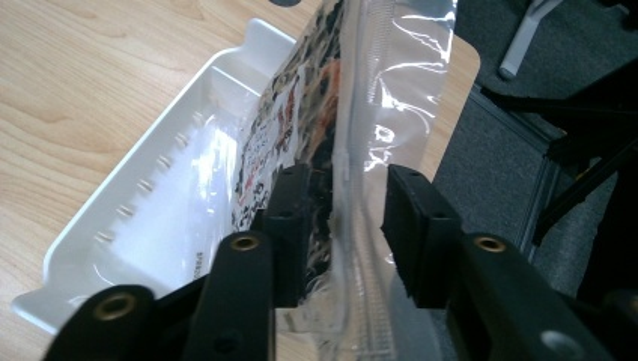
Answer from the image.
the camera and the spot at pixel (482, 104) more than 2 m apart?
No
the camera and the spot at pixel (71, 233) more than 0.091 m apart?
Yes
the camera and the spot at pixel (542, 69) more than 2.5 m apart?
No
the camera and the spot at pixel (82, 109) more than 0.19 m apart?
Yes
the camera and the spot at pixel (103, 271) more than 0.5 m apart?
No
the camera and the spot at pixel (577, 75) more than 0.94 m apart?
Yes
